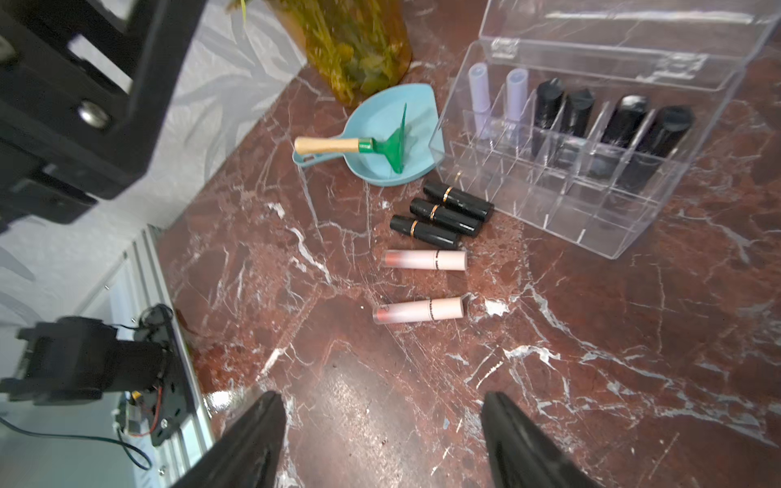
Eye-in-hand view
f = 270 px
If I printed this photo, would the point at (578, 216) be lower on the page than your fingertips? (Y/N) N.
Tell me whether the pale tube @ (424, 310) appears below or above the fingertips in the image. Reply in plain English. In the image, the pale tube @ (424, 310) is above the fingertips.
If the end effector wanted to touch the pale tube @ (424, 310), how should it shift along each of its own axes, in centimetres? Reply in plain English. Move the gripper 4.0 centimetres right, 8.6 centimetres down and 15.2 centimetres forward.
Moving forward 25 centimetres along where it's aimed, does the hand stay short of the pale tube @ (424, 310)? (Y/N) N
